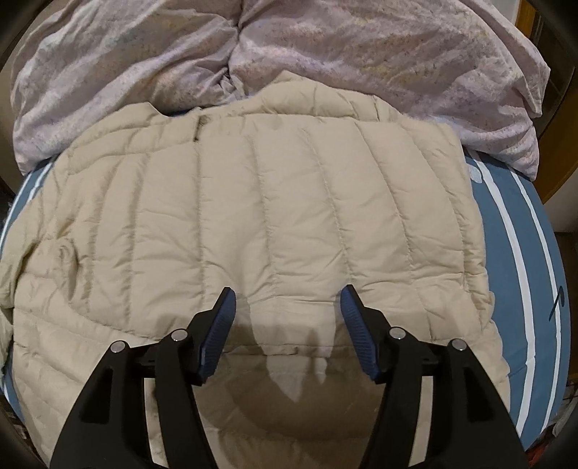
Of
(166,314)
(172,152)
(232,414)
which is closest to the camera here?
(232,414)

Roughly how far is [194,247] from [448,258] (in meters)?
0.166

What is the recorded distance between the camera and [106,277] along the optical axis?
0.115 meters

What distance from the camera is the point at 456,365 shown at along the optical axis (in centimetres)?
5.0

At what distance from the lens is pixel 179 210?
0.137m

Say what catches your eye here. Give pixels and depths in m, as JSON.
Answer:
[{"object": "beige quilted puffer jacket", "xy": [275, 217], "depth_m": 0.137}, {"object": "crumpled lilac duvet", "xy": [289, 47], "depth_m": 0.192}]

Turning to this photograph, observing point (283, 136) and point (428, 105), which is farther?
point (428, 105)

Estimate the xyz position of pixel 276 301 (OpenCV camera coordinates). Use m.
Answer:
(-0.007, 0.038, 0.123)

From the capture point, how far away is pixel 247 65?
21.2cm

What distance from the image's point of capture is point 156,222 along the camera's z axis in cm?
13.3

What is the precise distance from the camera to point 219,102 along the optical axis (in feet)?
0.829

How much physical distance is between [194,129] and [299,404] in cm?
23.5

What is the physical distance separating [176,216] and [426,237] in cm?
16.8

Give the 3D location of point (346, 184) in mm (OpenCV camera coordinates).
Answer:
(40, -34, 147)

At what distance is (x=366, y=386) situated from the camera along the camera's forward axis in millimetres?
98

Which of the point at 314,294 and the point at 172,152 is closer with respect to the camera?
the point at 314,294

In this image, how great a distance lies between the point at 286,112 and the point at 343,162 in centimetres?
9.5

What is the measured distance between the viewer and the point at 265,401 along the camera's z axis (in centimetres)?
9.4
